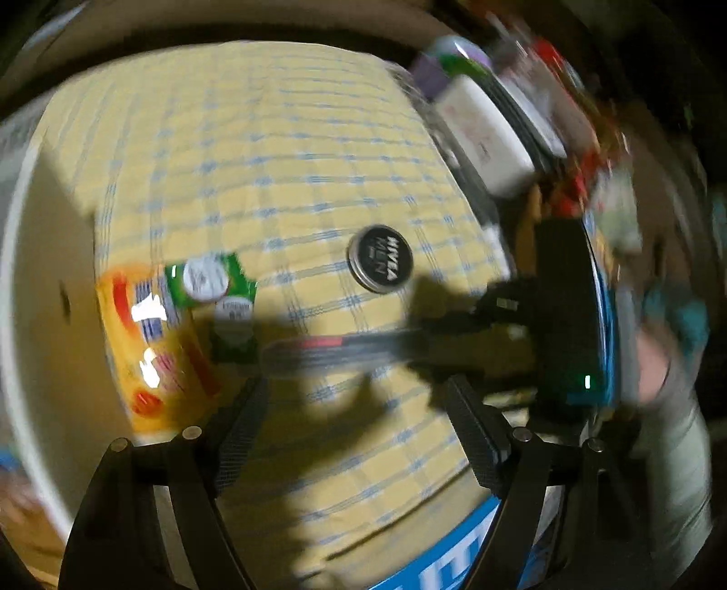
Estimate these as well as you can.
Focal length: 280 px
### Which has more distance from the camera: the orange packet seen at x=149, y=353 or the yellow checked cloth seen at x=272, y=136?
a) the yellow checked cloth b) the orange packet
a

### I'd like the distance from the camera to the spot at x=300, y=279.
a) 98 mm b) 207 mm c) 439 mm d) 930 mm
b

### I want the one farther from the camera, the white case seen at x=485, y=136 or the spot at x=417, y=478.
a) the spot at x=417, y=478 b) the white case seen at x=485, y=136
b

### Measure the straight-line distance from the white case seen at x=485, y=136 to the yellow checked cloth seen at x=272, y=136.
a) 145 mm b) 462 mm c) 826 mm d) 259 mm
d

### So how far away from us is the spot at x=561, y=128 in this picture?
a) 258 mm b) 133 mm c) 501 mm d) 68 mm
a

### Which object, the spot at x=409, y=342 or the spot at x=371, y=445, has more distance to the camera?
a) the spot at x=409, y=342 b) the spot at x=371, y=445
a

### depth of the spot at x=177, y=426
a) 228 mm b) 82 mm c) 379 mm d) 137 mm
d

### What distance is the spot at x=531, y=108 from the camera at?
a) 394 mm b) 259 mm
b

